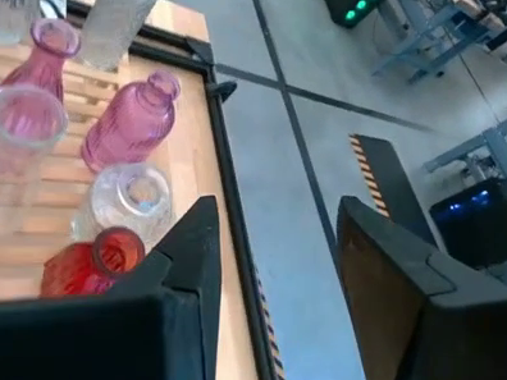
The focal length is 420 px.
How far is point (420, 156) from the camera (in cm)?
325.1
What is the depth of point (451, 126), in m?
3.906
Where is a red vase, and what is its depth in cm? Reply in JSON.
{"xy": [105, 253], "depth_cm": 30.5}
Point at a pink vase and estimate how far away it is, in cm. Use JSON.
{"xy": [133, 124], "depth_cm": 37.6}
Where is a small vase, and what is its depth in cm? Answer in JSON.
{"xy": [54, 35], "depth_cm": 29.6}
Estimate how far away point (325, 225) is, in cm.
220.0
